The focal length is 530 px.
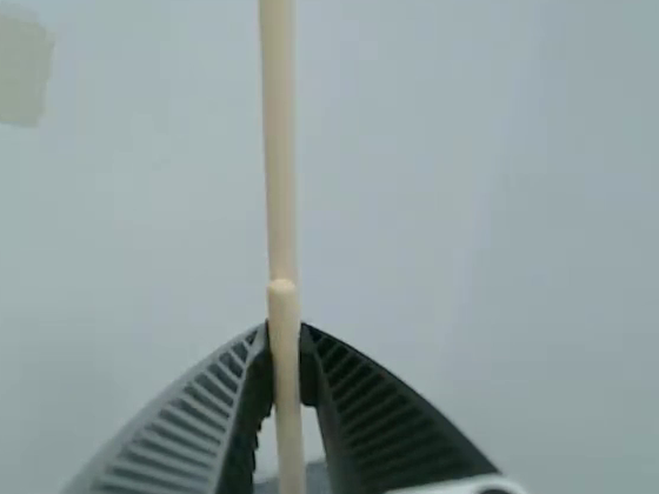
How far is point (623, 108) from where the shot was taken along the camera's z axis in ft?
1.55

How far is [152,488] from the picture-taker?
0.08 m

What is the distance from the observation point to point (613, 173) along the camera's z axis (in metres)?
0.48

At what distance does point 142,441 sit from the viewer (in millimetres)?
87

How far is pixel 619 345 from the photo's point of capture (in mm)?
523

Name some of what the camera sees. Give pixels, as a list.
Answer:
- single chopstick [281, 201]

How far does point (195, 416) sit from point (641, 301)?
20.65 inches

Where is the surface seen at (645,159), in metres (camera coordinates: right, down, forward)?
(0.277, -0.077, 0.480)

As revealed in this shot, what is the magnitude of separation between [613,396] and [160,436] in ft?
1.82

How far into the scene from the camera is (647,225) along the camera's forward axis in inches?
19.45

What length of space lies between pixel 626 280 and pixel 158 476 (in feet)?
1.71

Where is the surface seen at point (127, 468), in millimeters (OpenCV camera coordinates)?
(-31, 34, 82)

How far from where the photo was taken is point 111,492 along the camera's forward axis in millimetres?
77

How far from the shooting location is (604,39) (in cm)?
45.4
